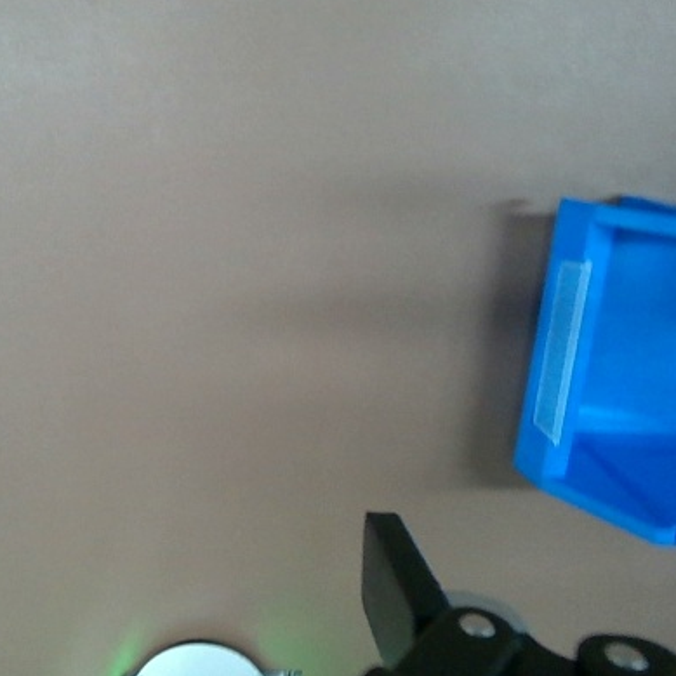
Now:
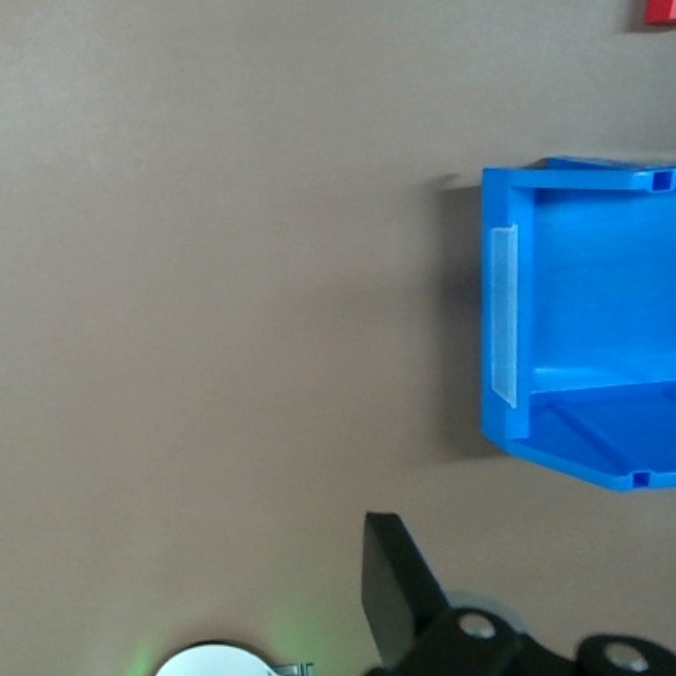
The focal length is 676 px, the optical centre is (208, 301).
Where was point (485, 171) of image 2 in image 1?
[563, 201]
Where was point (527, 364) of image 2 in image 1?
[575, 403]
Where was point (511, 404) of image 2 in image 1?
[554, 441]
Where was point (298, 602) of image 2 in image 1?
[297, 611]
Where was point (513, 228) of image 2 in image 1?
[587, 265]
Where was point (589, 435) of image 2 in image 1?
[626, 482]
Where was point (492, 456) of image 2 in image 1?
[516, 488]
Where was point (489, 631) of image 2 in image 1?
on the gripper
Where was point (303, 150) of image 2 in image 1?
[377, 153]
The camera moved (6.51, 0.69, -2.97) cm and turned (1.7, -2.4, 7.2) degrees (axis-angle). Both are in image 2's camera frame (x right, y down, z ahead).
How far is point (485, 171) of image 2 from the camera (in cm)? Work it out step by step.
In image 1: (563, 201)
Lens distortion: small
Corrected for the turn = (563, 201) rotated by (-1.7, 2.4, -7.2) degrees = (583, 173)
Shift in x = 583 - 485 = 98 px
Pixels from centre = 583 - 208 = 375 px
Depth = (focal length × move right - pixels from centre × move ahead) / shift = (676 × 6.51 - 375 × (-2.97)) / 98 = (4400.76 - (-1113.75)) / 98 = 5514.51 / 98 = 56.3 cm
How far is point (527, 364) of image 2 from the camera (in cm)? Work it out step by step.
In image 1: (575, 403)
Lens distortion: small
Corrected for the turn = (575, 403) rotated by (-1.7, 2.4, -7.2) degrees = (626, 376)
Shift in x = 626 - 527 = 99 px
Pixels from centre = 626 - 208 = 418 px
Depth = (focal length × move right - pixels from centre × move ahead) / shift = (676 × 6.51 - 418 × (-2.97)) / 99 = (4400.76 - (-1241.46)) / 99 = 5642.22 / 99 = 57.0 cm
